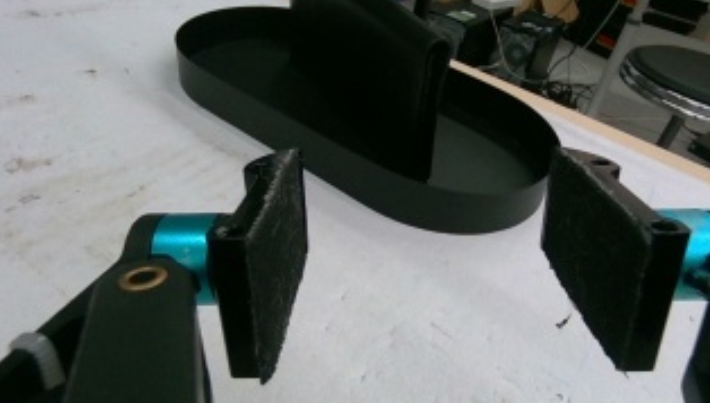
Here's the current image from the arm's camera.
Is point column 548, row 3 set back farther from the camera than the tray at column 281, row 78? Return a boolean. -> true
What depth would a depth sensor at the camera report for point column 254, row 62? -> 41.4cm
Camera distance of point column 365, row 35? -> 30.0cm
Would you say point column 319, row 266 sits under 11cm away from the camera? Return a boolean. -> false
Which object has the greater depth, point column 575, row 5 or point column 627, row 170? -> point column 575, row 5
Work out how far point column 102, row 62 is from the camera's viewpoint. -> 37.9cm
